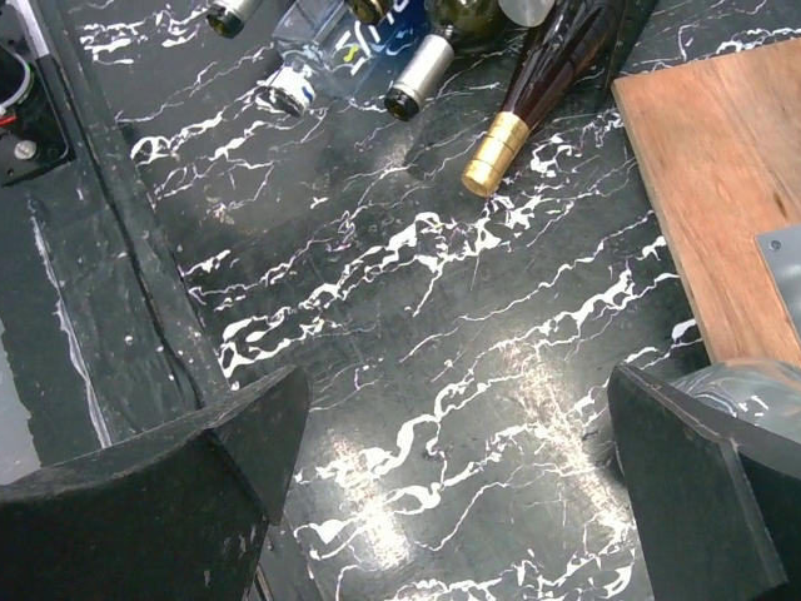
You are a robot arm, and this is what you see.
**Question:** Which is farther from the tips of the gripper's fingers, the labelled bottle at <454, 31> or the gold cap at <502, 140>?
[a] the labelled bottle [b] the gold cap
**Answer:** [a] the labelled bottle

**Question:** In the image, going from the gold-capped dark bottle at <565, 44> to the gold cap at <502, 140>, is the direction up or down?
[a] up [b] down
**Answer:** [b] down

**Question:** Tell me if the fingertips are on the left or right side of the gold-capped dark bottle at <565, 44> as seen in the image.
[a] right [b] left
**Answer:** [b] left

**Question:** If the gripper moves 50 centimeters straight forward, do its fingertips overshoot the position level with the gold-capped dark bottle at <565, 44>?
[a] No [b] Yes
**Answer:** [b] Yes

